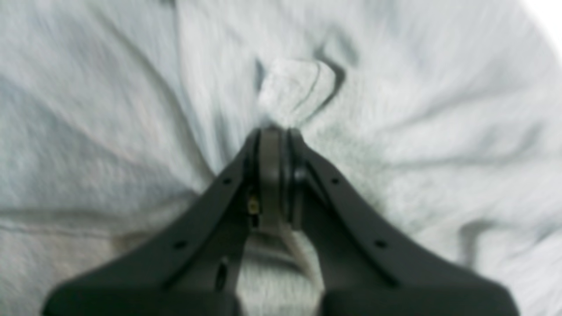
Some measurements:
By my estimate, the spot at (346, 274) is 68 millimetres from the camera.
The estimated depth of the spot at (538, 166) from the camera is 137 millimetres.
The estimated distance from the spot at (538, 166) to the spot at (140, 211) is 228 millimetres.
Measured in 3D, the distance from the spot at (55, 123) to the spot at (346, 274) is 173 millimetres.
The actual distance between the spot at (138, 170) and the spot at (554, 283) is close to 237 millimetres.
